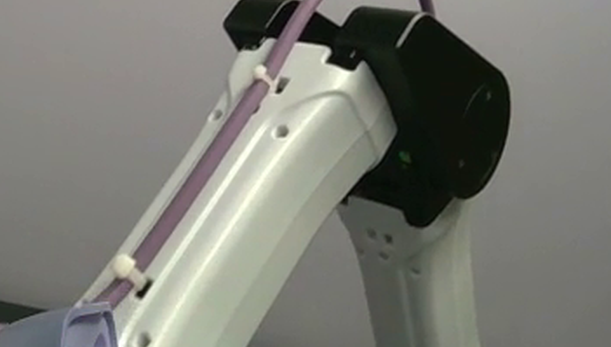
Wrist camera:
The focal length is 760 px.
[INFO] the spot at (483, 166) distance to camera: 369 millimeters
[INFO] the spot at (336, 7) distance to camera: 805 millimeters
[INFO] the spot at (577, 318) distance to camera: 846 millimeters
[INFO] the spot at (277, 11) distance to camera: 322 millimeters
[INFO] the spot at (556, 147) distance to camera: 807 millimeters
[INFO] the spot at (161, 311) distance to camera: 257 millimeters
